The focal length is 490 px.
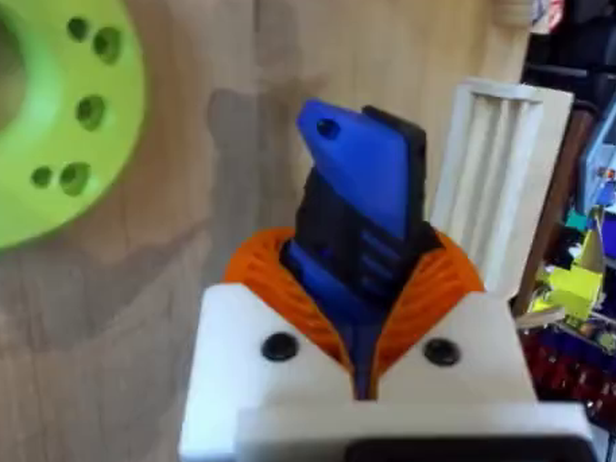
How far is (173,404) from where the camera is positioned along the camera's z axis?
0.24 meters

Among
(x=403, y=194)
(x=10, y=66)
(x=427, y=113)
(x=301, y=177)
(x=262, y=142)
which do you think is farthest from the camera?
(x=427, y=113)

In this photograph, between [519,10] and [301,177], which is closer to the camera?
[301,177]

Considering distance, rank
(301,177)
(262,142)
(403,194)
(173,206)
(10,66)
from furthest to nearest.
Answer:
(301,177) → (262,142) → (173,206) → (403,194) → (10,66)

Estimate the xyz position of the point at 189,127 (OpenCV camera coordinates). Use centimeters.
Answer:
(-4.4, -3.9, 18.9)

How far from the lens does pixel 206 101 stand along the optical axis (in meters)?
0.19

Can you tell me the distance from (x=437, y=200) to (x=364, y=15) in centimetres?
16.5

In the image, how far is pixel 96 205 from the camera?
0.17 m

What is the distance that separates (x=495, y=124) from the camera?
0.34 m

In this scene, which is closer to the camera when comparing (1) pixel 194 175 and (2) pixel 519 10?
(1) pixel 194 175

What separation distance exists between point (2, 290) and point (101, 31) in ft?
0.27

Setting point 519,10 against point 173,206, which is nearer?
point 173,206

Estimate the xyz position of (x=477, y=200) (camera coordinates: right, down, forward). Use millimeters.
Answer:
(125, -23, 355)

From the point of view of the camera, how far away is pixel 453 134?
35.1cm

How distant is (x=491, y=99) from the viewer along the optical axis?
1.103 ft

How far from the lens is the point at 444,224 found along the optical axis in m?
0.37

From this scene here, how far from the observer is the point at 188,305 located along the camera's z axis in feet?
0.73

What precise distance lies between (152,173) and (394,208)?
0.289 ft

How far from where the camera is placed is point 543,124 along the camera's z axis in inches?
14.48

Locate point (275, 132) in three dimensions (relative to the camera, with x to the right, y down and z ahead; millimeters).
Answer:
(-14, -45, 225)

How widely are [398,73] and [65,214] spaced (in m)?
0.20

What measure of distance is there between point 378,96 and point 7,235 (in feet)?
0.64

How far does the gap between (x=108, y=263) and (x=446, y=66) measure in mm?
249
